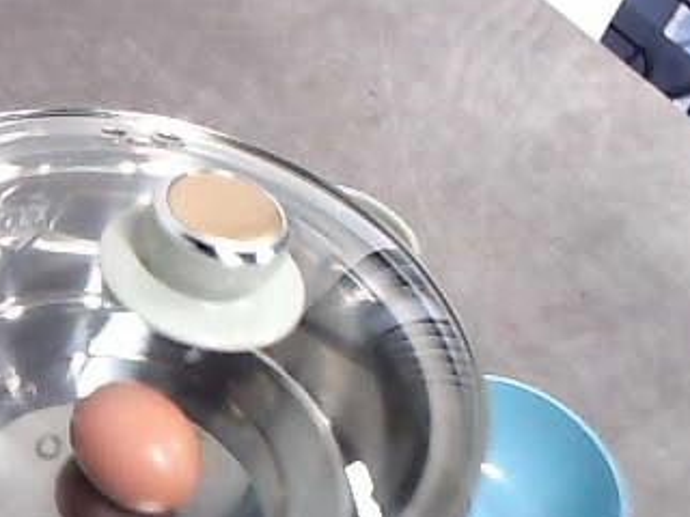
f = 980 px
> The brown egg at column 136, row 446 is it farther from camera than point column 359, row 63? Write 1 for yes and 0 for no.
0
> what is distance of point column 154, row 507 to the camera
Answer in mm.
The camera is 378 mm from point column 154, row 507.
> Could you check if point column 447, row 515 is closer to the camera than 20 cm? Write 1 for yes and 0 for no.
0
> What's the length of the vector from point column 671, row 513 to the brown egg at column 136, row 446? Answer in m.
About 0.347 m.
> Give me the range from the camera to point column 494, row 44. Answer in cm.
About 96.0 cm.
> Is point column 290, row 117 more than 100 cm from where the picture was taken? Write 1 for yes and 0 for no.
0
